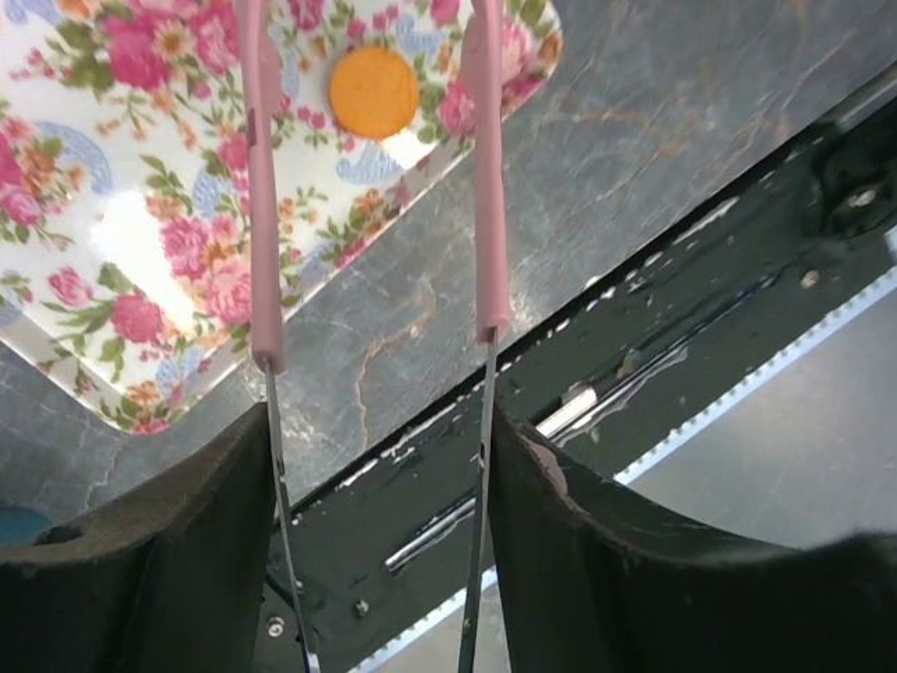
> How far should you strafe to line up with the floral tray at pixel <13, 129>?
That's 16.1 cm left.
> Does the TCP fall short of the orange biscuit at pixel <372, 80> after 40 cm along its heading? Reply YES or NO.
NO
> The floral tray at pixel <13, 129>: how far in front of the fingers, along the direction the hand points?
About 15.9 cm.
> What is the lateral distance, with direction, from the gripper tips to the orange biscuit at pixel <372, 80>?
Estimate: 0.4 cm left.
